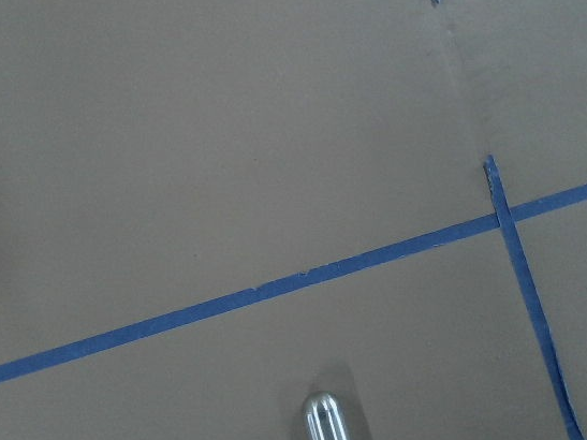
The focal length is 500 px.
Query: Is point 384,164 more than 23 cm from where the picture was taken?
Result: yes
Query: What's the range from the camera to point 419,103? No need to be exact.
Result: 32 cm
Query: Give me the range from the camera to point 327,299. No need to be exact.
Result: 31 cm
